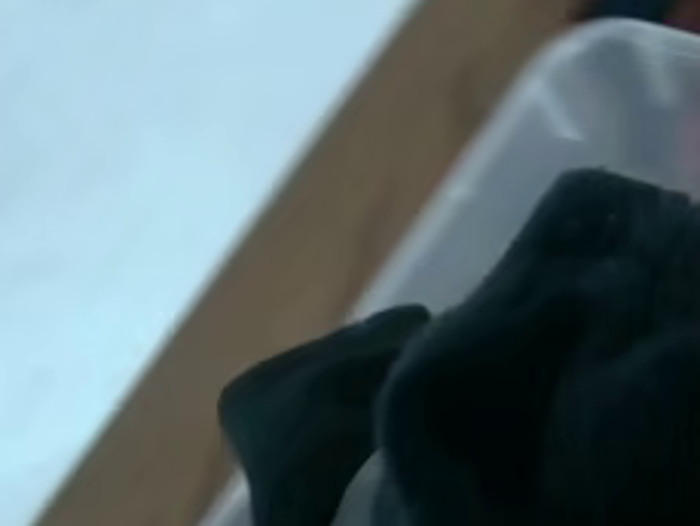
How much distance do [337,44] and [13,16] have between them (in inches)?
6.68

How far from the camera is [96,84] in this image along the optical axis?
48.5 centimetres

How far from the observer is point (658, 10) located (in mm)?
427

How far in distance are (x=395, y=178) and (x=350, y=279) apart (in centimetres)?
6.1

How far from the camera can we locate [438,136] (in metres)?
0.521

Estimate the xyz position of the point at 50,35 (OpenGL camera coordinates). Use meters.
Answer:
(-0.121, 0.094, -0.468)

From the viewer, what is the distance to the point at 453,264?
11.97 inches

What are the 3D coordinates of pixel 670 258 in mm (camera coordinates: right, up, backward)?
(27, 1, -82)

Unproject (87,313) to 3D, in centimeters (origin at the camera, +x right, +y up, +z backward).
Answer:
(-12.1, -2.6, -51.2)

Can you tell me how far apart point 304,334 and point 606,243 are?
412 millimetres

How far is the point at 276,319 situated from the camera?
20.04 inches

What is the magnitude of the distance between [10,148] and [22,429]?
0.132 metres

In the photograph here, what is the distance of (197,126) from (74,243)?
0.267 feet

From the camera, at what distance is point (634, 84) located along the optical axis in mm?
311

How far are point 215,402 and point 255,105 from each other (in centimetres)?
15.3

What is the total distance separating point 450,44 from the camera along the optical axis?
0.553 meters

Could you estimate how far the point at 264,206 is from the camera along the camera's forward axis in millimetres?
559

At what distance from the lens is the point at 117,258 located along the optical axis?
51.3cm
